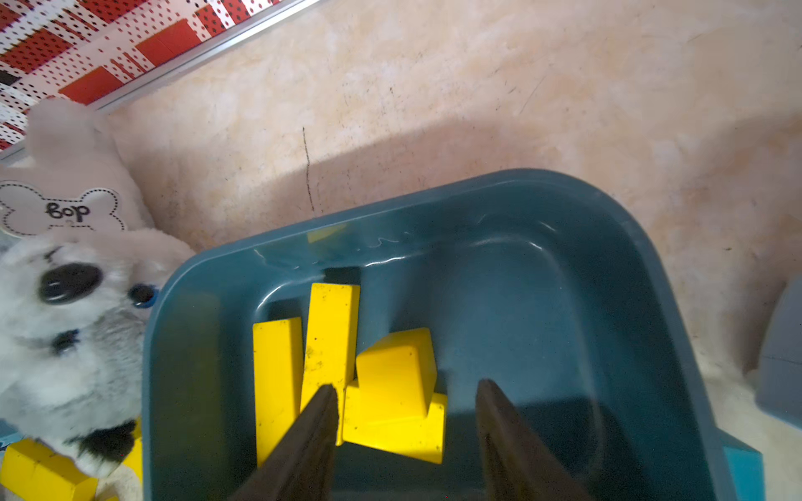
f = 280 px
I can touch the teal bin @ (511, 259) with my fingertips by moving 6.4 cm right, 0.5 cm up and 8.7 cm forward.
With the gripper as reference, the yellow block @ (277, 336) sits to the left.
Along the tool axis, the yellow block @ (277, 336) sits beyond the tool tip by 7.9 cm.
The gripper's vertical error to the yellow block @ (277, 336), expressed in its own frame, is 4.6 cm down.
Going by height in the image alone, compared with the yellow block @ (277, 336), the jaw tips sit lower.
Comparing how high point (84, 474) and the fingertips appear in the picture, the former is lower.
